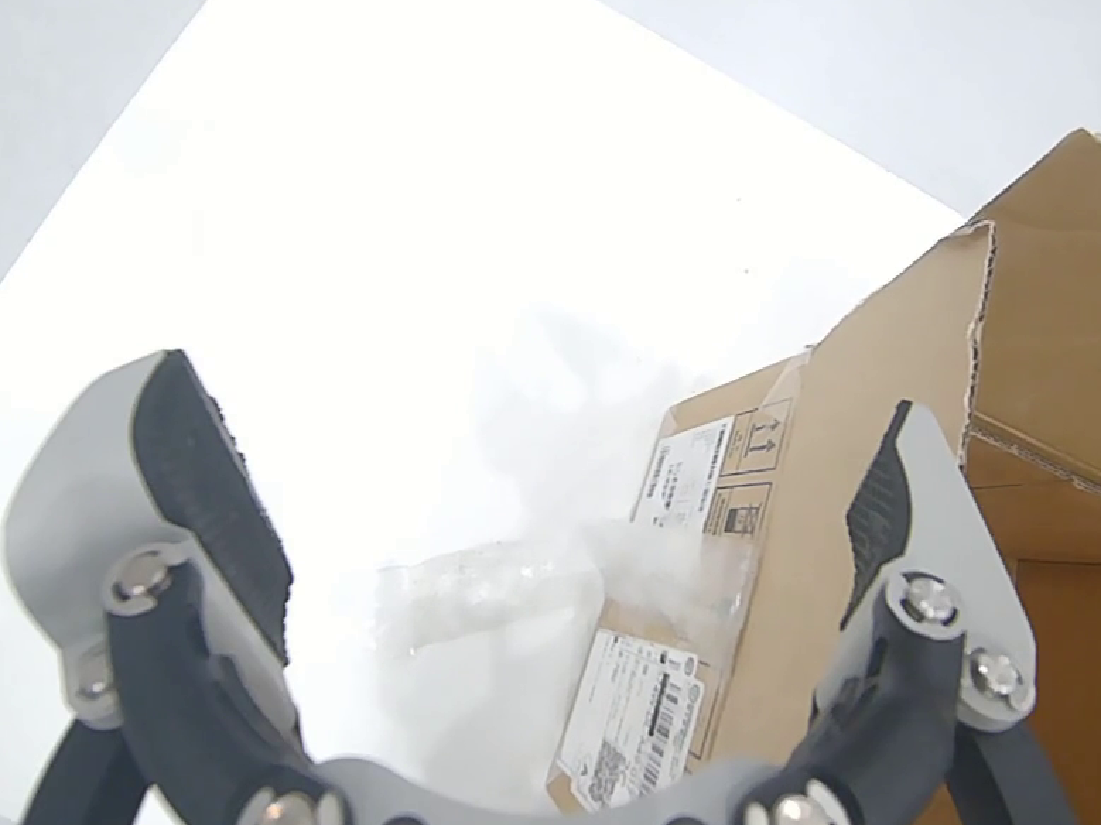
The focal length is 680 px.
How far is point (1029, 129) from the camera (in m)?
1.499
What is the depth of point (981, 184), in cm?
142.4
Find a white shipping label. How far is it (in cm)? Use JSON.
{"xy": [686, 464], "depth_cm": 37.9}
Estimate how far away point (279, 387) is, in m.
0.383
